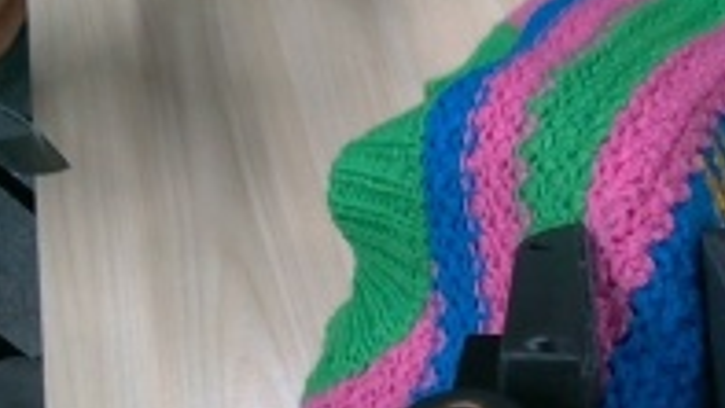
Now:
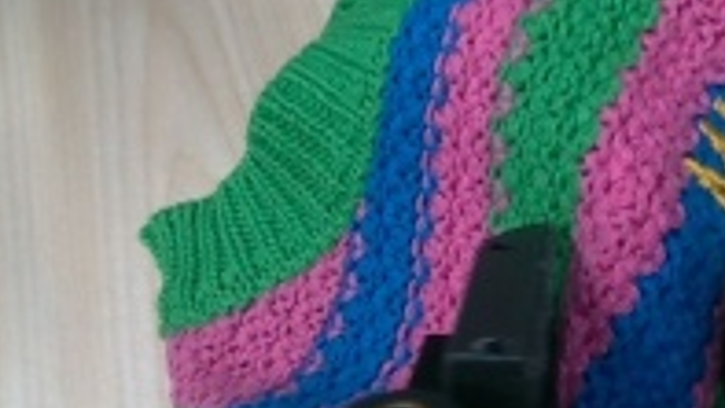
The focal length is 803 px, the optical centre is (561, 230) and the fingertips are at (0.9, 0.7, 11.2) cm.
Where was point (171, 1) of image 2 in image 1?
[238, 246]
